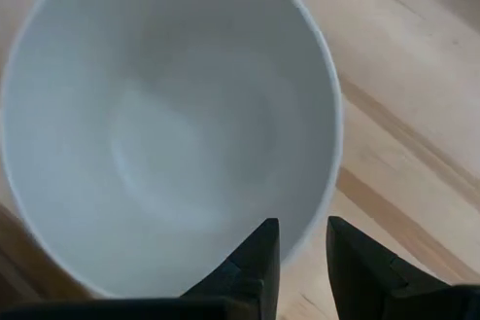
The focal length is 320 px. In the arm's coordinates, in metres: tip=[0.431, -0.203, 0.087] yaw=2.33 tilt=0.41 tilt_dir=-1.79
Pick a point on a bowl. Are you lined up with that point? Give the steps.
Bowl: at (171, 121)
Going straight down, the gripper lands at: (309, 219)
Offset right in the image: about -0.099 m
Offset up in the image: about 0.053 m
Image right, in the arm's axes = (cos(yaw), sin(yaw)) = (cos(2.33), sin(2.33)) = (-0.688, 0.725)
Image up, in the arm's axes = (-sin(yaw), cos(yaw)) = (-0.725, -0.688)
Move = offset right * image right + offset up * image up = -0.099 * (-0.688, 0.725) + 0.053 * (-0.725, -0.688) = (0.030, -0.108) m
New position = tip + move = (0.431, -0.203) + (0.030, -0.108) = (0.461, -0.311) m
Distance to move = sqrt(0.030^2 + (-0.108)^2) = 0.112 m
Lined up (within 0.02 m)? 0.112 >= 0.02, so no
